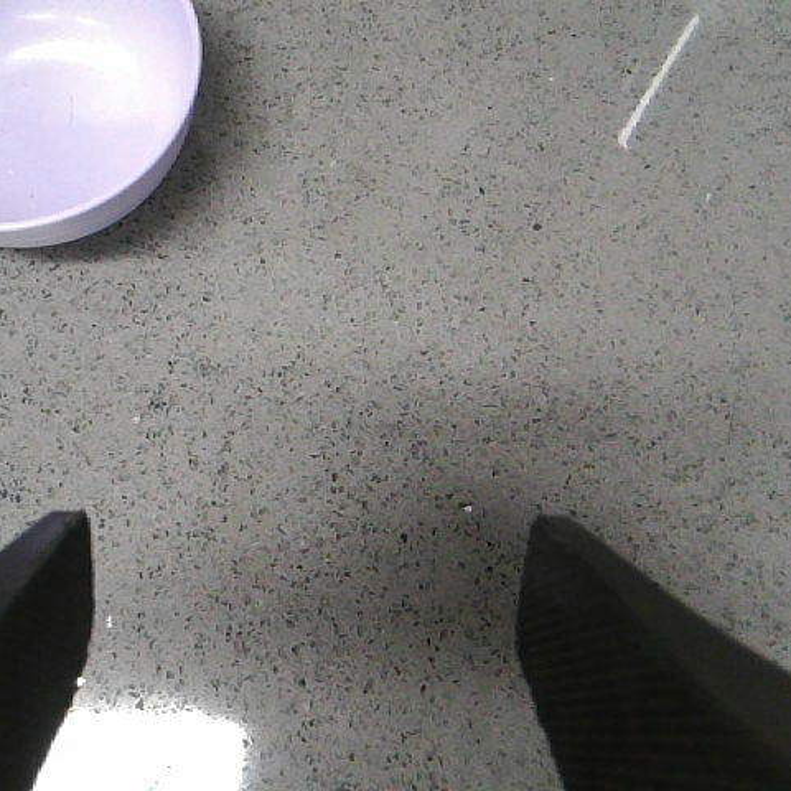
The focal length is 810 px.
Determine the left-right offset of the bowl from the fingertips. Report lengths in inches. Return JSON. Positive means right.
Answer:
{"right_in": -4.8}
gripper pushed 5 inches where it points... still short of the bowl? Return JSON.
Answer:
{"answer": true}
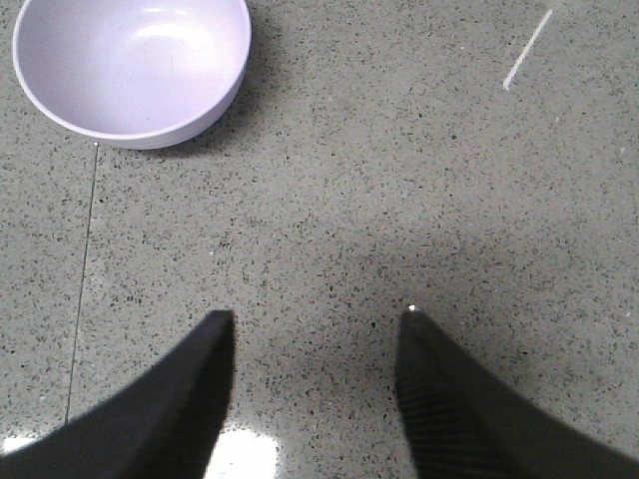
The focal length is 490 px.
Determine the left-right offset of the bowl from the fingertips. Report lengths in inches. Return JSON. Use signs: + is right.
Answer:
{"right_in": -4.5}
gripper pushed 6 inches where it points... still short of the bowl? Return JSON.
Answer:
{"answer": true}
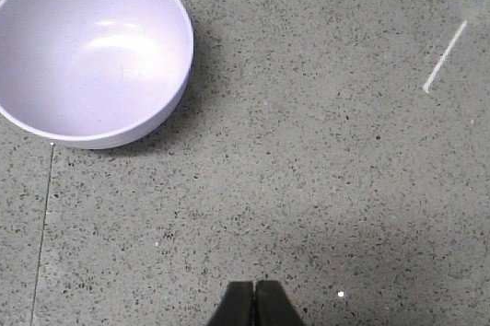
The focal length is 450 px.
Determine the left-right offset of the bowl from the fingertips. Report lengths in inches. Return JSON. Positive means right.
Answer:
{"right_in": -4.8}
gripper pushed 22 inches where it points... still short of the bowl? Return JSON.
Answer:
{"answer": false}
